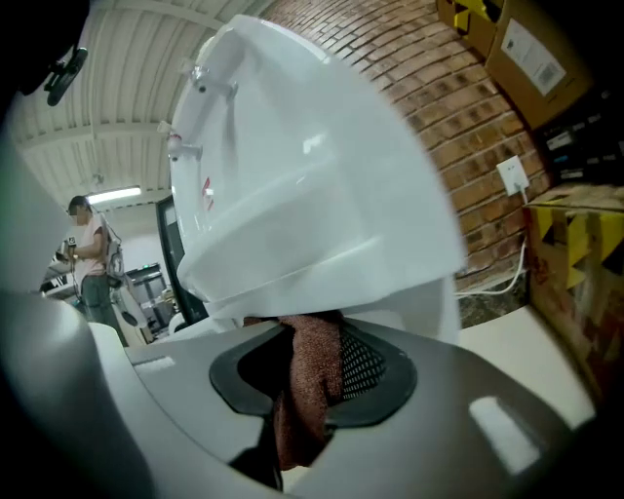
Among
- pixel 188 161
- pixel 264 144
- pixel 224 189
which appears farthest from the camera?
pixel 188 161

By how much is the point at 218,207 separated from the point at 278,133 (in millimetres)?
122

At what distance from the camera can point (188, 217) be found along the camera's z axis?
0.201 metres

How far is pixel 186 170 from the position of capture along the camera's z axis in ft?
0.679

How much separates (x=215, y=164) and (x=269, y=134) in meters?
0.108

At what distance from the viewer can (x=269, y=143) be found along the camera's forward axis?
102mm

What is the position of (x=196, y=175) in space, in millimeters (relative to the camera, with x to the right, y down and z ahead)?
(-198, -118, 196)

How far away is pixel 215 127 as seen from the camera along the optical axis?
0.147 metres

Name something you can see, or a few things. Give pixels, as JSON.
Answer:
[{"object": "brown cloth", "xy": [304, 409]}]

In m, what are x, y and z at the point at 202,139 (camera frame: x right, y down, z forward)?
(-0.181, -0.172, 0.174)

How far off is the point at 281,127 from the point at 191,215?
0.213 metres

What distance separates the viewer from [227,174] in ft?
0.467

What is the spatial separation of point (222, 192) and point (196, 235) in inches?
4.06

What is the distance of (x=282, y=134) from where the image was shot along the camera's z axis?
9.3cm

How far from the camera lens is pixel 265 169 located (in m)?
0.108

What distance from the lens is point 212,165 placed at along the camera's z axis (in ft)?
0.532

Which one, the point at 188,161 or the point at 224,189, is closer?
the point at 224,189

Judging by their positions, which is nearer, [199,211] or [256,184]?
[256,184]
